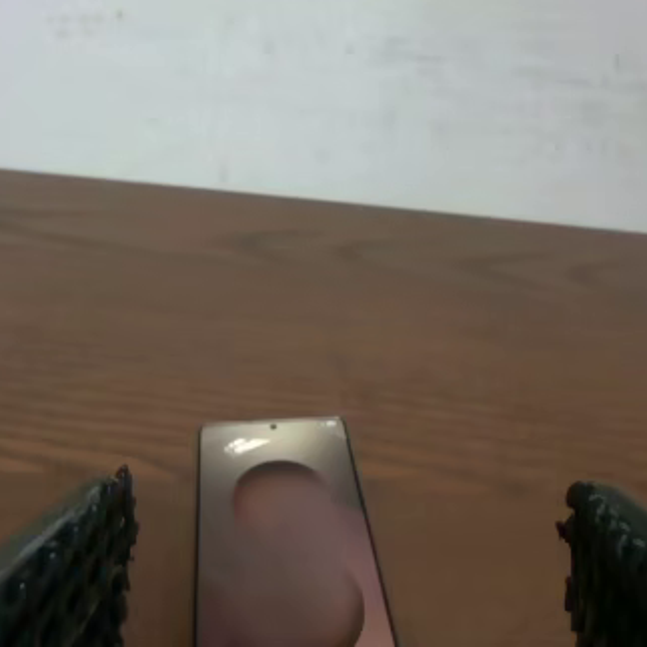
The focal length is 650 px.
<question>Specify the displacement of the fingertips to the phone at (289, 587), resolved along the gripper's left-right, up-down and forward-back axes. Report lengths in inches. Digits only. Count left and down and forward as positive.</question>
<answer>+1.2, +6.0, +4.4</answer>
